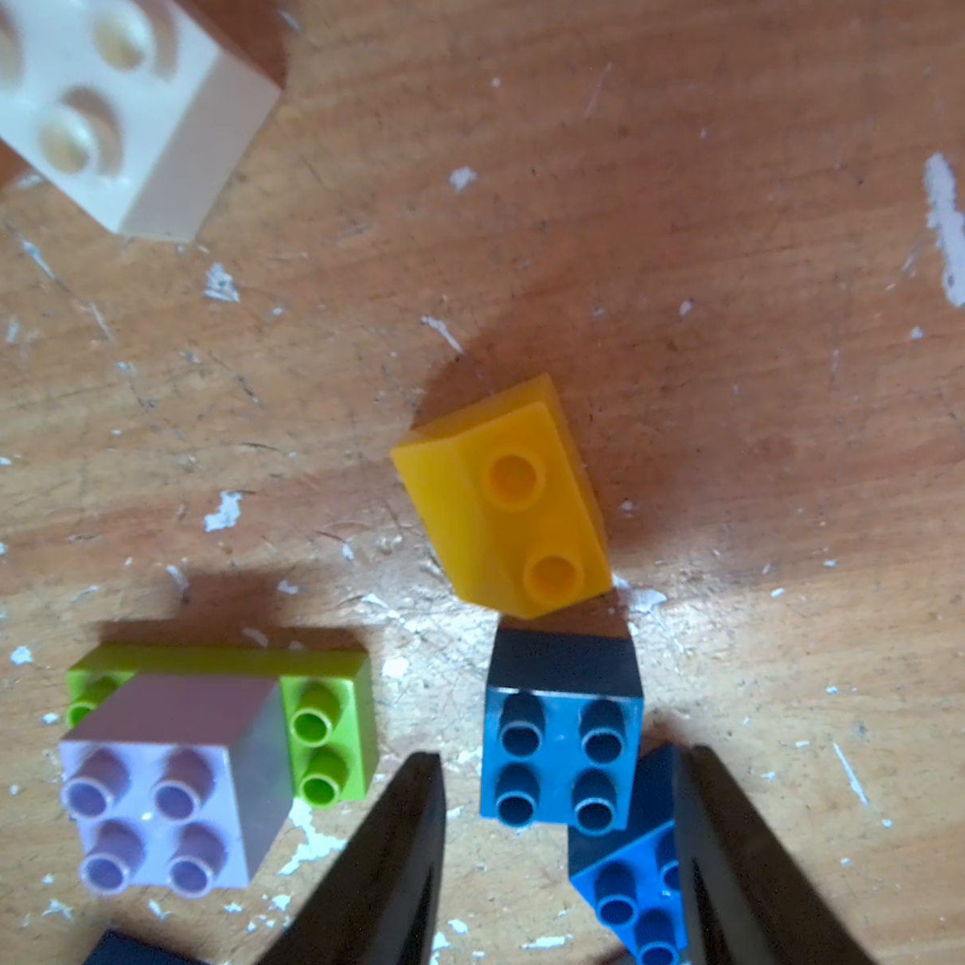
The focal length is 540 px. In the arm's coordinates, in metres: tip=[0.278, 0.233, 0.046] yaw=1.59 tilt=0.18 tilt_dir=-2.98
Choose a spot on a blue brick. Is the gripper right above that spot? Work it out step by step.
Blue brick: pixel (562, 685)
Spot straight below the gripper: (564, 724)
Gap right in the picture ≈ -0.001 m
Gap up in the picture ≈ 0.007 m
Picture right, in the arm's axes = (cos(yaw), sin(yaw)) = (cos(1.59), sin(1.59)) = (-0.019, 1.000)
Picture up, in the arm's axes = (-sin(yaw), cos(yaw)) = (-1.000, -0.019)
Move = gap right × picture right + gap up × picture up = -0.001 × (-0.019, 1.000) + 0.007 × (-1.000, -0.019) = (-0.007, -0.001) m
Goal = tip + move = (0.278, 0.233) + (-0.007, -0.001) = (0.271, 0.232) m
Distance to move = √((-0.007)² + (-0.001)²) = 0.007 m
Lined up (within 0.02 m)? 0.007 < 0.02, so yes
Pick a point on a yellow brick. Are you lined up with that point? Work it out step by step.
Yellow brick: pixel (492, 470)
Spot straight below the gripper: (564, 724)
Gap right in the picture ≈ -0.011 m
Gap up in the picture ≈ 0.052 m
Picture right, in the arm's axes = (cos(yaw), sin(yaw)) = (cos(1.59), sin(1.59)) = (-0.019, 1.000)
Picture up, in the arm's axes = (-sin(yaw), cos(yaw)) = (-1.000, -0.019)
Move = gap right × picture right + gap up × picture up = -0.011 × (-0.019, 1.000) + 0.052 × (-1.000, -0.019) = (-0.052, -0.012) m
Goal = tip + move = (0.278, 0.233) + (-0.052, -0.012) = (0.226, 0.221) m
Distance to move = √((-0.052)² + (-0.012)²) = 0.053 m
Lined up (within 0.02 m)? 0.053 ≥ 0.02, so no
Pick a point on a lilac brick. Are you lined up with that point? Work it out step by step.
Lilac brick: pixel (176, 761)
Spot straight below the gripper: (564, 724)
Gap right in the picture ≈ -0.072 m
Gap up in the picture ≈ -0.003 m
Picture right, in the arm's axes = (cos(yaw), sin(yaw)) = (cos(1.59), sin(1.59)) = (-0.019, 1.000)
Picture up, in the arm's axes = (-sin(yaw), cos(yaw)) = (-1.000, -0.019)
Move = gap right × picture right + gap up × picture up = -0.072 × (-0.019, 1.000) + (-0.003) × (-1.000, -0.019) = (0.004, -0.072) m
Goal = tip + move = (0.278, 0.233) + (0.004, -0.072) = (0.282, 0.161) m
Distance to move = √(0.004² + (-0.072)²) = 0.072 m
Lined up (within 0.02 m)? 0.072 ≥ 0.02, so no
